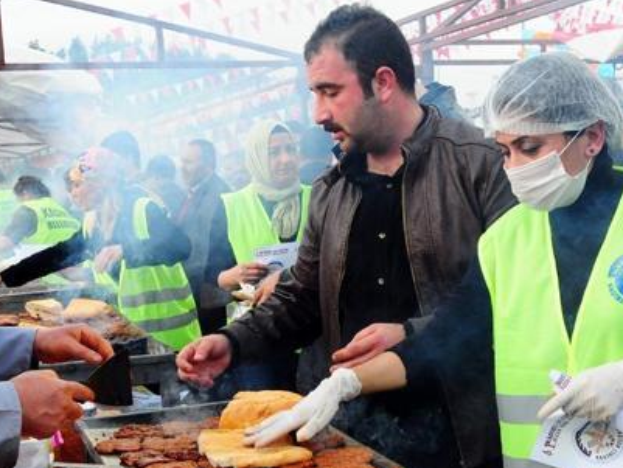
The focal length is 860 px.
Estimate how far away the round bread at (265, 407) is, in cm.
318.9
